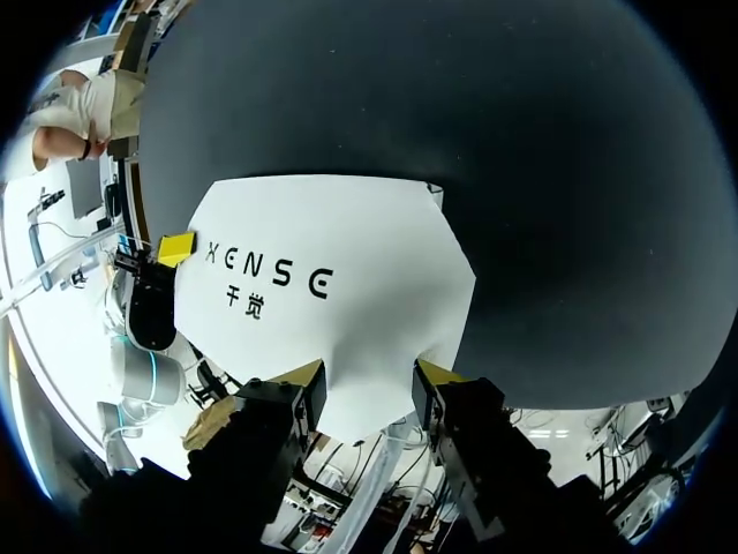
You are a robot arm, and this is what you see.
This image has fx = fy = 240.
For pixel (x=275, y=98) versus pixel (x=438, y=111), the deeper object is pixel (x=275, y=98).
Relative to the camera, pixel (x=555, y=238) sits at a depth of 125 mm.
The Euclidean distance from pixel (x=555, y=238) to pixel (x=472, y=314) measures 83 mm.
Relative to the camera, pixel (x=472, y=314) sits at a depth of 170 mm.
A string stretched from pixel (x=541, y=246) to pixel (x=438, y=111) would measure 111 mm.
